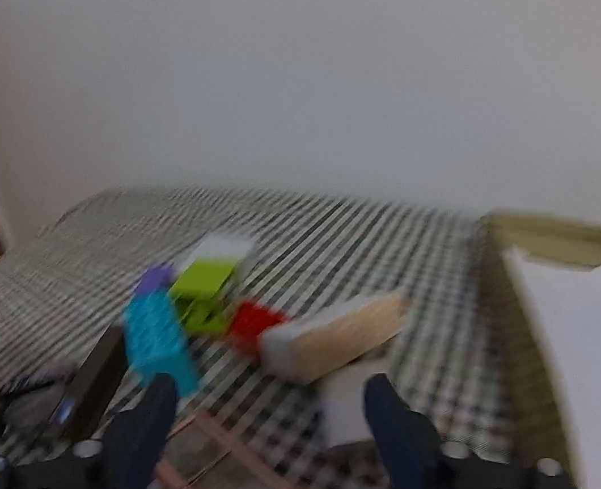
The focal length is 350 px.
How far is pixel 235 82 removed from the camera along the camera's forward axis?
432mm

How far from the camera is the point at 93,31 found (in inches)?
18.51

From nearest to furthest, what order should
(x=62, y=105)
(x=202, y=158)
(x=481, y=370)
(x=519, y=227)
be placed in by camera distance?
1. (x=481, y=370)
2. (x=519, y=227)
3. (x=202, y=158)
4. (x=62, y=105)

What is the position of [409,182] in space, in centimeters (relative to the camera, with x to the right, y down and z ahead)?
(13.1, -7.5, 40.3)

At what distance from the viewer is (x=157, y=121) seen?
20.35 inches

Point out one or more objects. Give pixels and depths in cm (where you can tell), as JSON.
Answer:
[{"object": "white charger", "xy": [345, 403], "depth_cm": 17.9}, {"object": "copper case", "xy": [228, 481]}]

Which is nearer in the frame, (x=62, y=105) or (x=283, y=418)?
(x=283, y=418)

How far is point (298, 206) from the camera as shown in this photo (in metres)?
0.484

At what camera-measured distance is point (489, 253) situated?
293mm

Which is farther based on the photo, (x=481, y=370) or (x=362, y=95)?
(x=362, y=95)

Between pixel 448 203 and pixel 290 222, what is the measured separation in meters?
0.200

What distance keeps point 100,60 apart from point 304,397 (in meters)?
0.642

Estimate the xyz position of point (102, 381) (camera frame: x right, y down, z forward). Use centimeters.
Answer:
(-12.6, 8.5, 18.4)

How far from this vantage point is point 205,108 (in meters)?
0.471

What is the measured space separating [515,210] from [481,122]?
0.357 feet

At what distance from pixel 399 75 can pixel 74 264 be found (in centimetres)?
48.8

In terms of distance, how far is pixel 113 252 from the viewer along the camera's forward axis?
437 millimetres

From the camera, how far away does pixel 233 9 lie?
376mm
